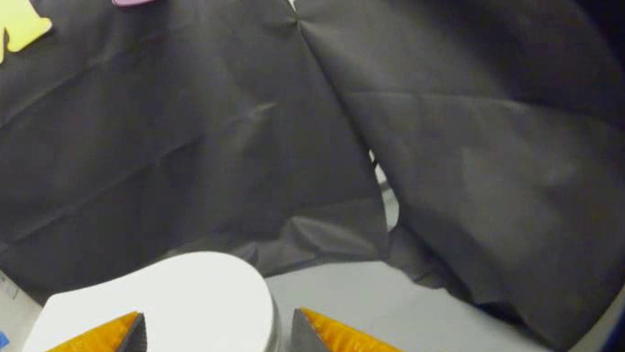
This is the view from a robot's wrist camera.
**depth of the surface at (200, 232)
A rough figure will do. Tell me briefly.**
From the viewpoint of this photo, the surface at (200, 232) is 0.99 meters away.

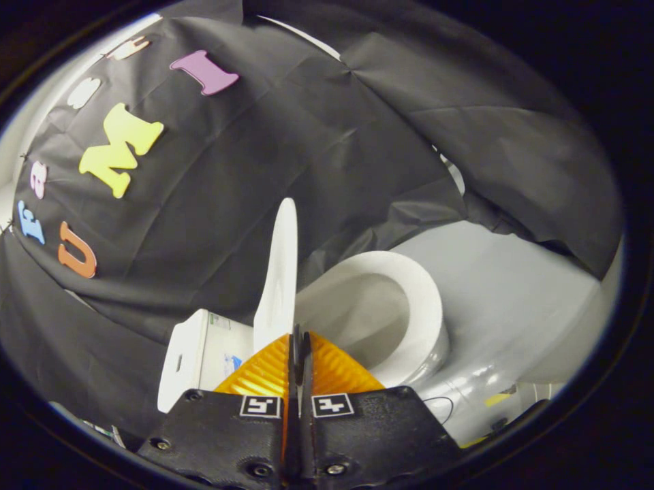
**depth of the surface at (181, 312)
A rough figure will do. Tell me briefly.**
From the viewpoint of this photo, the surface at (181, 312) is 1.02 meters away.

